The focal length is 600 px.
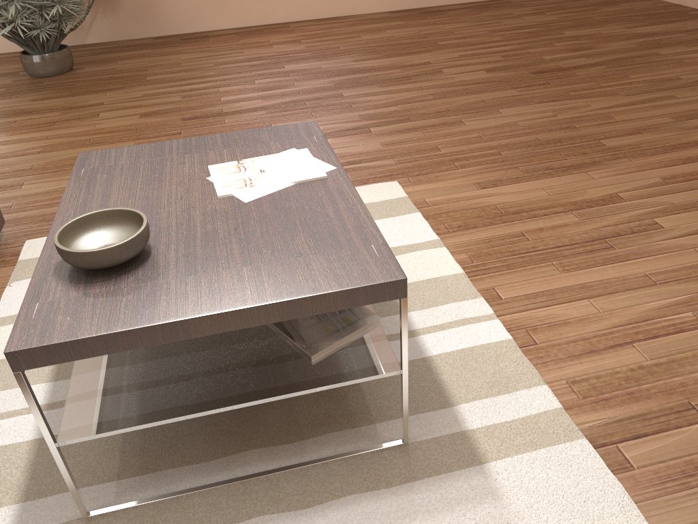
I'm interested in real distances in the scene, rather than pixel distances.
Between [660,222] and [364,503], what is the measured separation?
73.0 inches

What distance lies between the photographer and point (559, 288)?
7.32ft

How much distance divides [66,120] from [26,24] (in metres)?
1.11

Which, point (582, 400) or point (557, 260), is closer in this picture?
point (582, 400)

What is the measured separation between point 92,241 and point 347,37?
4872 millimetres

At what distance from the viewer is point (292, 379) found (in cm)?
152

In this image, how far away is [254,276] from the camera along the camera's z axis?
1403 millimetres

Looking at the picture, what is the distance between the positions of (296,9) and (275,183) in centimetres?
546

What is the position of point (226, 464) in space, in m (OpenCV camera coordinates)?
(-0.33, 0.55, 1.64)

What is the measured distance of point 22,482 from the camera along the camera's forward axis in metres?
1.63

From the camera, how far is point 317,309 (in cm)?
135

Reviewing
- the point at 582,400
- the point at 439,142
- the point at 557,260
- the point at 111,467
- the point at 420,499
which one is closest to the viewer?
the point at 420,499

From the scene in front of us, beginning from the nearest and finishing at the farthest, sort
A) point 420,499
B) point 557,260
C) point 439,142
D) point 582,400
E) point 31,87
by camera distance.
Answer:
point 420,499 → point 582,400 → point 557,260 → point 439,142 → point 31,87

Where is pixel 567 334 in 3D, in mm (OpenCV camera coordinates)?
(728, 242, 2015)

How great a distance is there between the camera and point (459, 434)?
167 centimetres

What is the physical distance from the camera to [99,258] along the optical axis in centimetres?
140

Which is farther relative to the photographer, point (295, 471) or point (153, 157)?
point (153, 157)

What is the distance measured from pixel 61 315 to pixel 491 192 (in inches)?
83.7

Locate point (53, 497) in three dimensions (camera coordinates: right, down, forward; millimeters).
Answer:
(-771, 615, 1578)

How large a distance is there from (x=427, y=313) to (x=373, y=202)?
90cm

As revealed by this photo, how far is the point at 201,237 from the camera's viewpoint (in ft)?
5.17

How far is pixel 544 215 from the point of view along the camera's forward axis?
2702 mm

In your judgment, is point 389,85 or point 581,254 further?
point 389,85
